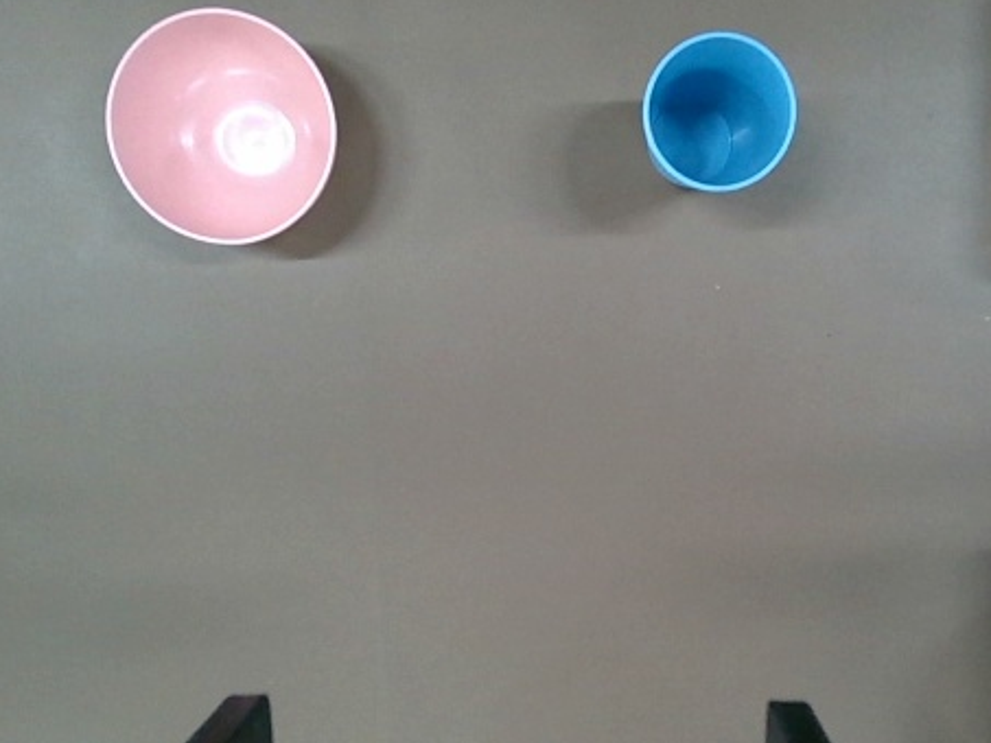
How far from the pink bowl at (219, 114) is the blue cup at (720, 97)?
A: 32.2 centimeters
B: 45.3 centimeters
A
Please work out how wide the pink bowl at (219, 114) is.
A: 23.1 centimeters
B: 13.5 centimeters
B
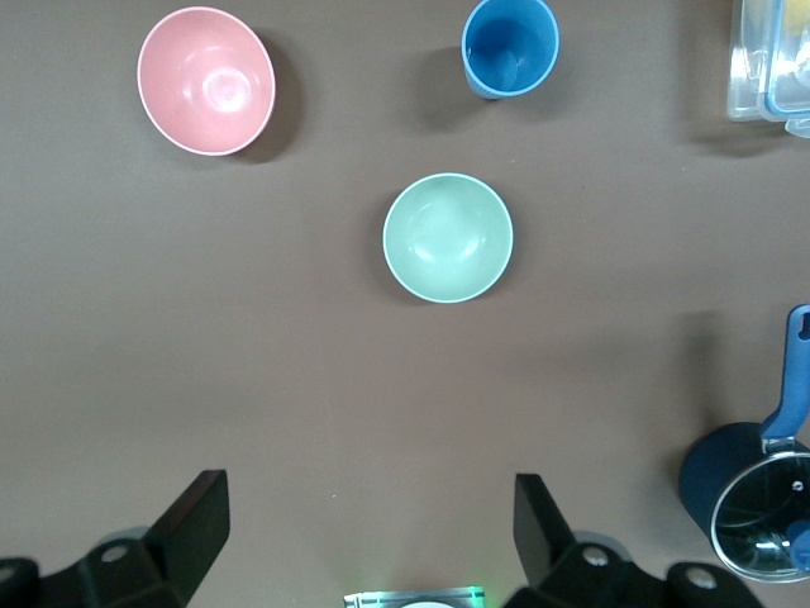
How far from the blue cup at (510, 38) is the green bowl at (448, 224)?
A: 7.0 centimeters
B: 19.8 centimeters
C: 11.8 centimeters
B
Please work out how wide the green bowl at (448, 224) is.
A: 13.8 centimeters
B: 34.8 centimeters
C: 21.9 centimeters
A
